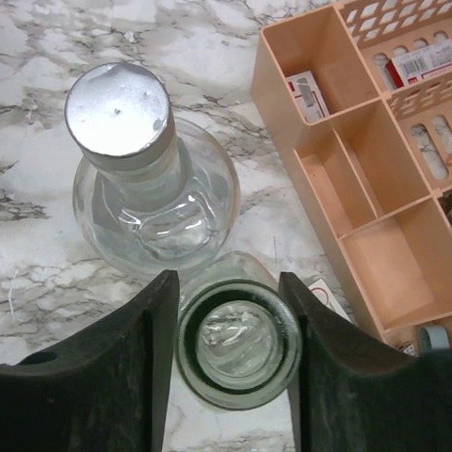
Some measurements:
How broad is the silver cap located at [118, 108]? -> The silver cap located at [118, 108]: about 0.032 meters.
